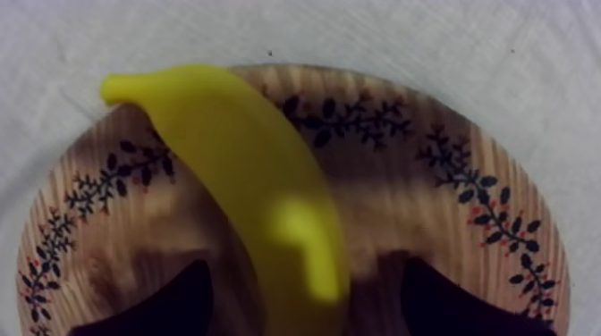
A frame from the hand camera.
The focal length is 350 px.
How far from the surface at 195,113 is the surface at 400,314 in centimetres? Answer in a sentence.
The 3D distance between the surface at 400,314 and the surface at 195,113 comes to 12.2 cm.
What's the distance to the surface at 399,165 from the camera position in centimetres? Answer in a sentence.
The range from the camera to the surface at 399,165 is 13.3 cm.
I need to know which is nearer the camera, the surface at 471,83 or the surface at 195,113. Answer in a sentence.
The nearer to the camera, of the surface at 471,83 and the surface at 195,113, is the surface at 195,113.
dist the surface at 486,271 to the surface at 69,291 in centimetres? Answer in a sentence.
The estimated distance from the surface at 69,291 to the surface at 486,271 is 20.6 cm.
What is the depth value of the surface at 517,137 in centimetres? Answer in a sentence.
From the viewpoint of this photo, the surface at 517,137 is 14.2 cm away.
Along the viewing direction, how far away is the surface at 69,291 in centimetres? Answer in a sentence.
From the viewpoint of this photo, the surface at 69,291 is 14.2 cm away.
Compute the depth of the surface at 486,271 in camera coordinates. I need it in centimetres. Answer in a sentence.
Along the camera's viewing axis, the surface at 486,271 is 13.7 cm out.
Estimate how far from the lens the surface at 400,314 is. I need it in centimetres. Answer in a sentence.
The camera's distance to the surface at 400,314 comes out to 14.4 cm.
